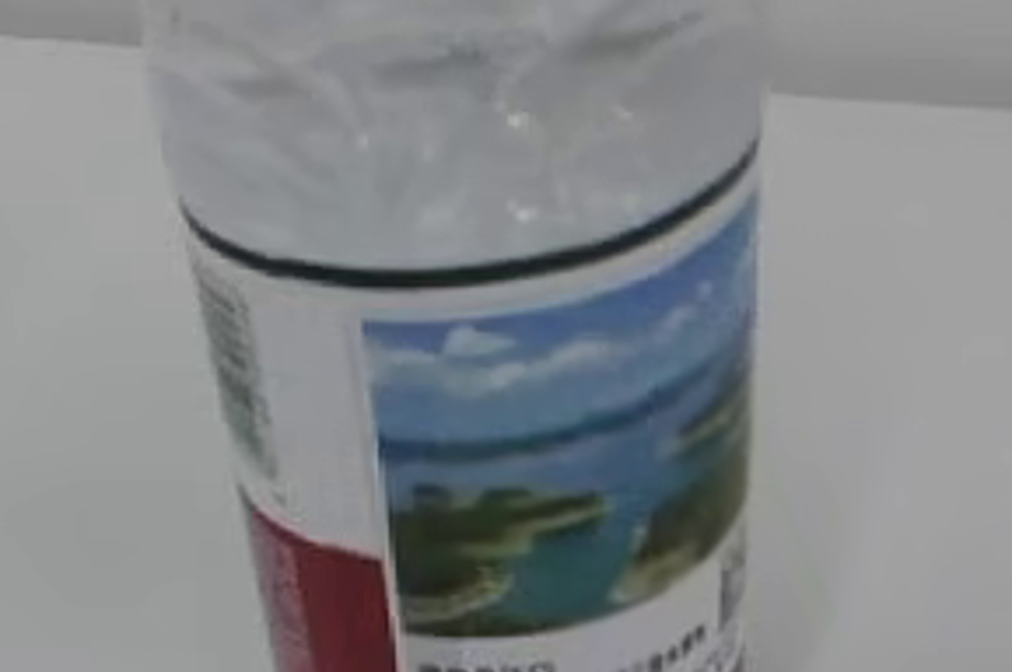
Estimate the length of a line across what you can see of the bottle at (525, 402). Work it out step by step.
Real size: about 5.9 cm
Opposite edges: (222, 402), (747, 402)
Size in the image = 747 - 222 = 525 px
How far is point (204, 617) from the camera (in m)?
0.322
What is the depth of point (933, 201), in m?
0.408
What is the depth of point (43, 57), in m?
0.548
